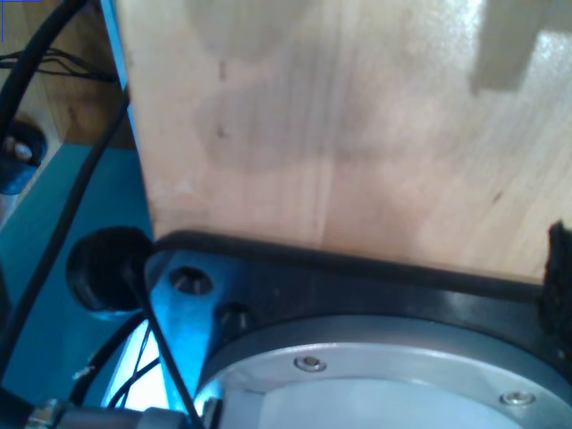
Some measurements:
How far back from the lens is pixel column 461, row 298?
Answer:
I'd estimate 5.1 inches.
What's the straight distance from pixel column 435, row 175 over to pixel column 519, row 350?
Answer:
Estimated: 2.2 inches.
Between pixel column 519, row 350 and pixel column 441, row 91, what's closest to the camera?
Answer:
Going with pixel column 441, row 91.
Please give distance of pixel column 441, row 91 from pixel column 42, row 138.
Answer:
Straight line: 47.0 inches.
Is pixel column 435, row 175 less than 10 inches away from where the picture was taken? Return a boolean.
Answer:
True
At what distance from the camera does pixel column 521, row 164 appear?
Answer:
4.2 inches or so.
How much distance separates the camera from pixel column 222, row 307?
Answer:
The depth is 5.8 inches.
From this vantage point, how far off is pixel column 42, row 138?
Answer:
It's roughly 45.5 inches from the lens.
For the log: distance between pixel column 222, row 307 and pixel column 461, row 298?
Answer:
Roughly 2.4 inches in a straight line.
